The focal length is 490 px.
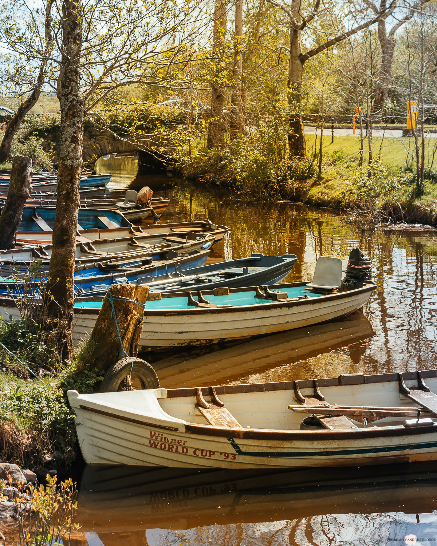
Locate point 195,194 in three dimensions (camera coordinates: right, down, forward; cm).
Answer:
(-141, -481, 2980)

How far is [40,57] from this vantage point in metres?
6.49

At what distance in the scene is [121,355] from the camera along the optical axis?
20.7ft

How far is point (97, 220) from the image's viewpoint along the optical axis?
15555 millimetres

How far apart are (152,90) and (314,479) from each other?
2797 cm

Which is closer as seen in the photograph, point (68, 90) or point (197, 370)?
point (68, 90)

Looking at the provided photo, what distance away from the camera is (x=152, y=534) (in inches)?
186

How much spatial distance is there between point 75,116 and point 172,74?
5.76ft

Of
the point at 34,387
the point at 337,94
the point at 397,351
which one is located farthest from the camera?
the point at 337,94

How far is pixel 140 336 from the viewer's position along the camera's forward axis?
6742 mm

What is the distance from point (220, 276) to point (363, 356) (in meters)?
3.54

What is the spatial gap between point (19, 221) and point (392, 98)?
2865 centimetres

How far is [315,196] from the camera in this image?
2378cm

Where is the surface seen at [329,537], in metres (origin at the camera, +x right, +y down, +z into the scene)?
(1.07, 2.57, 4.73)

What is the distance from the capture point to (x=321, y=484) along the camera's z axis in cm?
564

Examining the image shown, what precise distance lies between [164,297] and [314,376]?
3.12 meters

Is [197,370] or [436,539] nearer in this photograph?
[436,539]

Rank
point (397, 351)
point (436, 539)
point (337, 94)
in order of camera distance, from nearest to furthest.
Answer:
point (436, 539)
point (397, 351)
point (337, 94)

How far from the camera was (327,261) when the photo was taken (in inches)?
434

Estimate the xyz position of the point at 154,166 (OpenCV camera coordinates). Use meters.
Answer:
(-5.50, -9.19, 42.34)

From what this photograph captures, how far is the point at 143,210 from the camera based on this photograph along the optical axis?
18859 millimetres

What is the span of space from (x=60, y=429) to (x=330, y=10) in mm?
26151

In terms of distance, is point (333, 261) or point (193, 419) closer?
point (193, 419)
